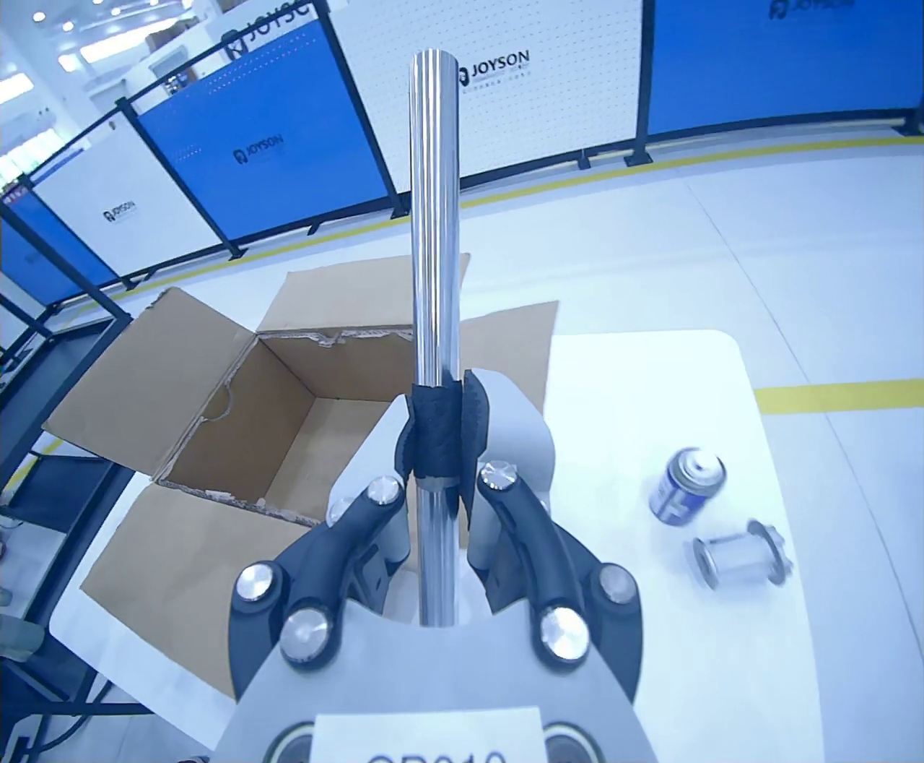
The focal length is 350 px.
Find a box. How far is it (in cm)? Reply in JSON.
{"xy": [232, 417], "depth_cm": 45.9}
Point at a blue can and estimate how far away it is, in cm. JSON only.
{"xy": [694, 475], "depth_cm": 28.6}
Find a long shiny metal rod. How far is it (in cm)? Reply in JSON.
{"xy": [434, 70], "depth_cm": 12.3}
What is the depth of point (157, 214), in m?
2.473
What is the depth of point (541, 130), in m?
1.946
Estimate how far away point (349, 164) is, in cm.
218.2
